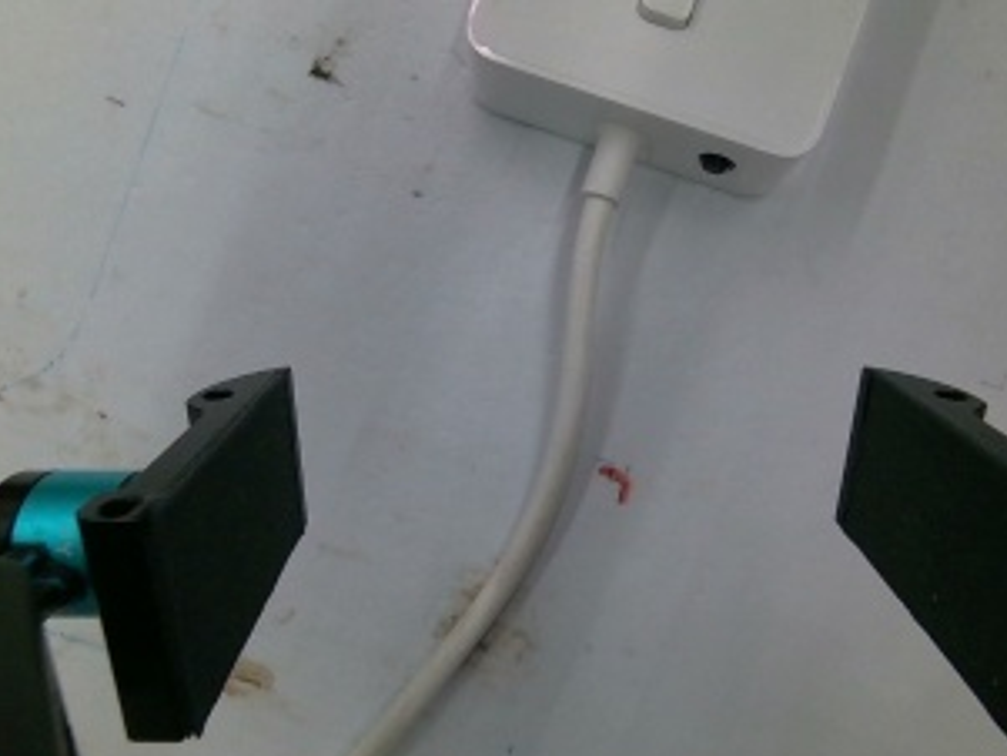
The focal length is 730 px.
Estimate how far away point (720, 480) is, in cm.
19.2
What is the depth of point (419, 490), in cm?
19.5
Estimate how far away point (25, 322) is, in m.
0.199
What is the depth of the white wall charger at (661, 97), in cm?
17.3
